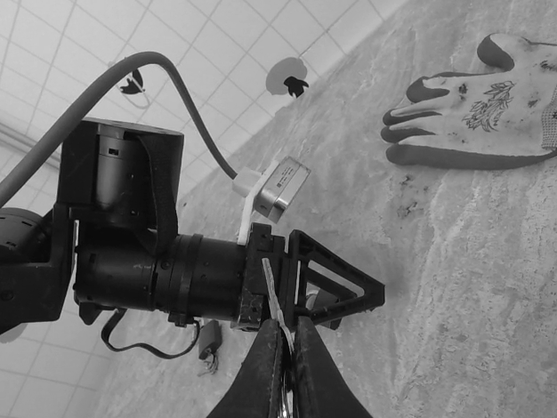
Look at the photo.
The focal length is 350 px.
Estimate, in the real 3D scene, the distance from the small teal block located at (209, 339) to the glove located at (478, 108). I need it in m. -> 0.37
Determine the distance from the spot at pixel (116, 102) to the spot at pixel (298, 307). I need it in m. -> 0.69
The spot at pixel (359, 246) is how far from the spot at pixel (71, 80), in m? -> 0.69
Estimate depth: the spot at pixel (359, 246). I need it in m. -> 0.33
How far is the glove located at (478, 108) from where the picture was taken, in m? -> 0.27
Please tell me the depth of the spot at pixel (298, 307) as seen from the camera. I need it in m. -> 0.22
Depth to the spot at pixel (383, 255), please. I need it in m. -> 0.30
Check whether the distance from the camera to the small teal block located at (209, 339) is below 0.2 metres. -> nope
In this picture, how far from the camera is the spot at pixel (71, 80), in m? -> 0.71
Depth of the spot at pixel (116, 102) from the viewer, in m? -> 0.74
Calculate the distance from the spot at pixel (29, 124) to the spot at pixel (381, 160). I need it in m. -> 0.84
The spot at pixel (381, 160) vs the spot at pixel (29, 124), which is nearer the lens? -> spot at pixel (381, 160)
